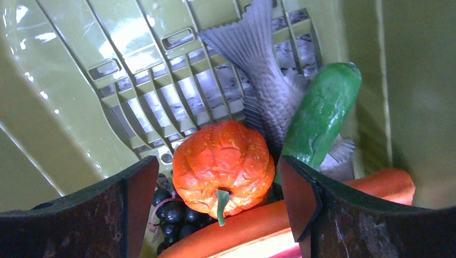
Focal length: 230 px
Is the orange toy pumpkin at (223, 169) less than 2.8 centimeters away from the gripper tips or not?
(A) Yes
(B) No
A
